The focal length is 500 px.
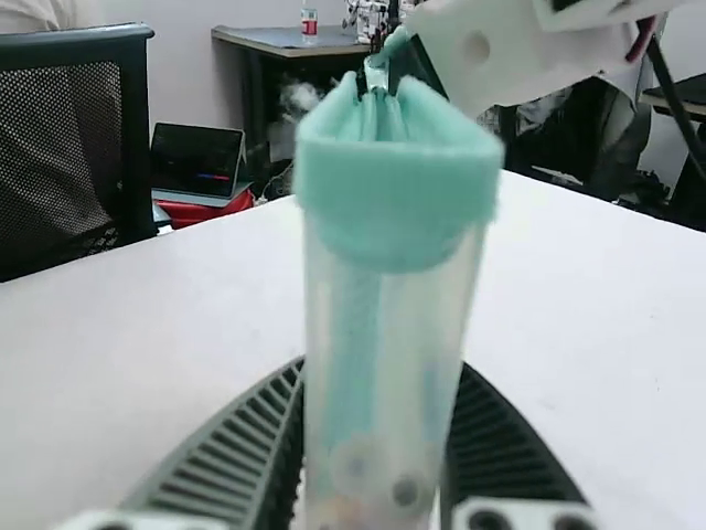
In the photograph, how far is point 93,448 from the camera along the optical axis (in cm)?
28.9

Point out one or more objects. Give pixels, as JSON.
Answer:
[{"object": "pouch", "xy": [393, 188]}]

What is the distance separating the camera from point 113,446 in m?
0.290

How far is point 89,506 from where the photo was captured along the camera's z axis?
25.6cm

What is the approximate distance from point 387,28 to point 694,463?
264.7 centimetres

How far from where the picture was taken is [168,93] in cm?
222.6

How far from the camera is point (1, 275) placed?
0.619 meters

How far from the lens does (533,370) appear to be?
0.362m

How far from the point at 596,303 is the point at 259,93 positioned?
2244 mm

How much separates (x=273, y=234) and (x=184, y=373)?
21.5 cm

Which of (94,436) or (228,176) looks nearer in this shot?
(94,436)

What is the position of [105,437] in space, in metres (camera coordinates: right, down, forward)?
(-0.147, 0.101, 0.296)

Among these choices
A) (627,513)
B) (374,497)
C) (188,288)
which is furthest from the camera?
(188,288)

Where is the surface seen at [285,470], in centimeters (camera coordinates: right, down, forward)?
(-1.3, 3.9, 9.6)

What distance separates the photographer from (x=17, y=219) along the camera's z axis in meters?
0.598

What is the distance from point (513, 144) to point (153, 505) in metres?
2.369

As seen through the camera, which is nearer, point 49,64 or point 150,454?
point 150,454

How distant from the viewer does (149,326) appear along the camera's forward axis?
0.389m
